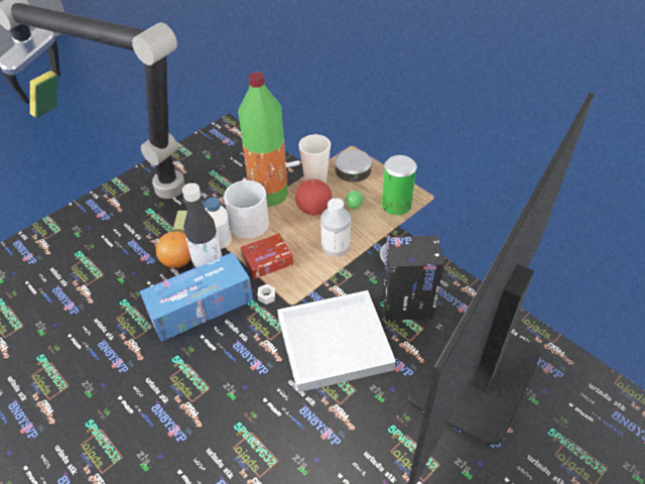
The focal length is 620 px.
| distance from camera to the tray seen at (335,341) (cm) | 115.4 |
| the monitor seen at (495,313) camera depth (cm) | 93.6 |
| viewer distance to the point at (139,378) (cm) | 110.8 |
